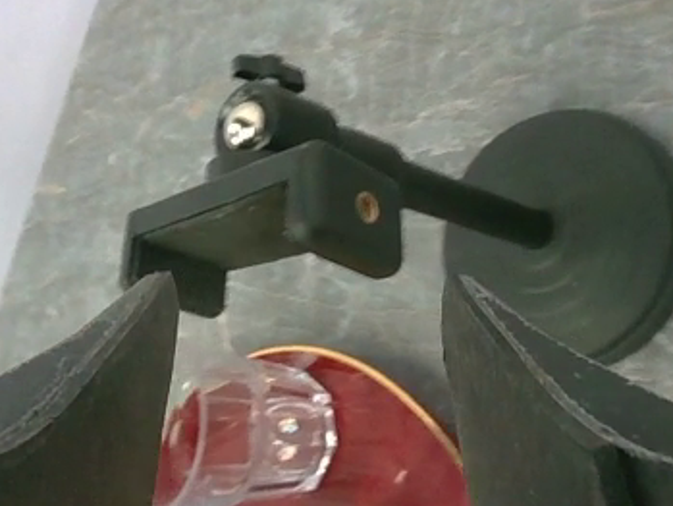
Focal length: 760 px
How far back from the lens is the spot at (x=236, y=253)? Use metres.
0.206 m
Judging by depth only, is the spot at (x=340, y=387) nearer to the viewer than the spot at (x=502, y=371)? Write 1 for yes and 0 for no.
0
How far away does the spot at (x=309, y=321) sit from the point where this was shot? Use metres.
0.435 m
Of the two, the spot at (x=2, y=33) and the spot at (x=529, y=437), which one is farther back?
The spot at (x=2, y=33)
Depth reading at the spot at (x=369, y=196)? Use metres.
0.180 m
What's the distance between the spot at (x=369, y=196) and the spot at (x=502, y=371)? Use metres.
0.084 m
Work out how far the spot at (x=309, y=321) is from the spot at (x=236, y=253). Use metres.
0.232 m
